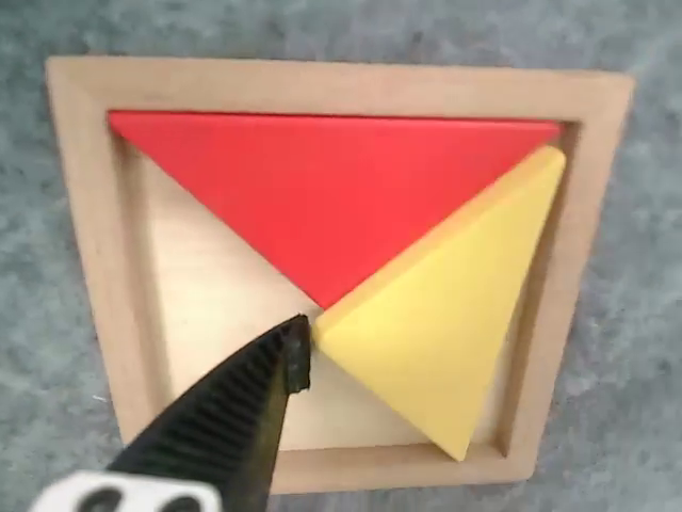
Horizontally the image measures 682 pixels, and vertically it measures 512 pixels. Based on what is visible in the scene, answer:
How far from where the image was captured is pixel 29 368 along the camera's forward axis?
0.133 m

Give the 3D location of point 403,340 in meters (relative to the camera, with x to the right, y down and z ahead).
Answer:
(0.013, 0.021, 0.119)

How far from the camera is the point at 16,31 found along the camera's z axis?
99mm

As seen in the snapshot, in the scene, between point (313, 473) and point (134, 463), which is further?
point (313, 473)

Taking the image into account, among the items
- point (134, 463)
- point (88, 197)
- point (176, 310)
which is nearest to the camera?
point (134, 463)

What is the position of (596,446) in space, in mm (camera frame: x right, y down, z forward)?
(83, 64, 164)

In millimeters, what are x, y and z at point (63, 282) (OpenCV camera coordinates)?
(-74, 7, 124)

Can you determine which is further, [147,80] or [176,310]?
[176,310]

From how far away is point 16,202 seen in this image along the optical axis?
11.4 cm

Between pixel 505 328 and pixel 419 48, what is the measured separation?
7.1 cm

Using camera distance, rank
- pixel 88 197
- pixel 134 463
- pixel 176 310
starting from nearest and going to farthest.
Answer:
pixel 134 463, pixel 88 197, pixel 176 310

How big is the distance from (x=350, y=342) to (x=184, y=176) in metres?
0.054

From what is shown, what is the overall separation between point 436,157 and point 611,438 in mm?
122

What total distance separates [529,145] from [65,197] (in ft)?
0.355

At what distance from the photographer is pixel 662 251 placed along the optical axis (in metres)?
0.133

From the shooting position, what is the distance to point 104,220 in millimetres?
108

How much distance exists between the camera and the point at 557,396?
0.153m

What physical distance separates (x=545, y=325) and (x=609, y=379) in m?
0.042

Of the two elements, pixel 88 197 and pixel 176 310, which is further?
pixel 176 310

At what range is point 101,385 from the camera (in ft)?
0.452

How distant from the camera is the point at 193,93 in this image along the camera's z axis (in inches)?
3.89

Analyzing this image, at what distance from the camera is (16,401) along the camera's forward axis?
13.8 cm

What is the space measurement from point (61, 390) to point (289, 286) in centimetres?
7.4
